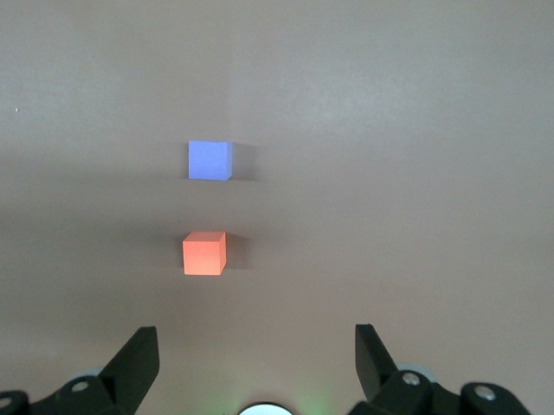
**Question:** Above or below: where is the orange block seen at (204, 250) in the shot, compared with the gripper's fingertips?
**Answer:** Above

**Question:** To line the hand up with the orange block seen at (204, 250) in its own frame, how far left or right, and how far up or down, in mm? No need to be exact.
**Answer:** Left: 111 mm and down: 57 mm

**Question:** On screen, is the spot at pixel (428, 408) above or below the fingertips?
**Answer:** Below

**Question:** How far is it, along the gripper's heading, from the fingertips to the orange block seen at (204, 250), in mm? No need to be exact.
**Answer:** 399 mm

